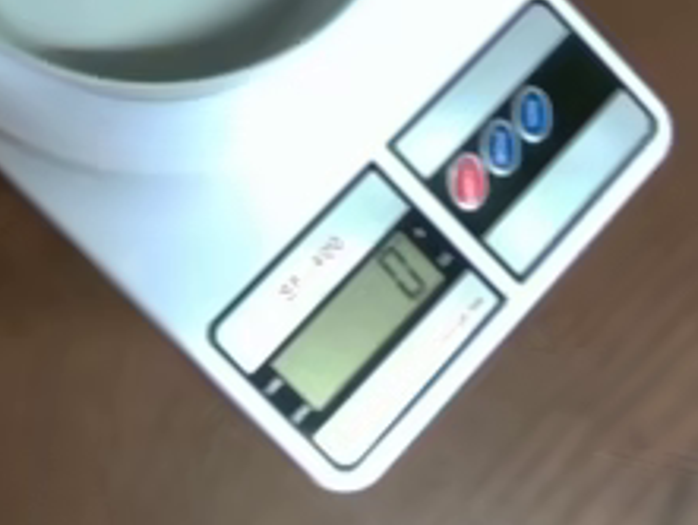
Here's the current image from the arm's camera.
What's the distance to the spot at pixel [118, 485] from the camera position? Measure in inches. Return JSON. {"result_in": 11.2}
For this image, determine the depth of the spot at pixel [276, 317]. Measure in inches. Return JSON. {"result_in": 10.9}
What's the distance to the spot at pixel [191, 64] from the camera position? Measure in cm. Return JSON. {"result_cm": 26.2}
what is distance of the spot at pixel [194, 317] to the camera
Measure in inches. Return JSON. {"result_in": 10.7}
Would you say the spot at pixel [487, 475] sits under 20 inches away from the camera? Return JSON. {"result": true}
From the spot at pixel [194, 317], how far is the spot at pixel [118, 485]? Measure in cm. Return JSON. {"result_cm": 5.3}
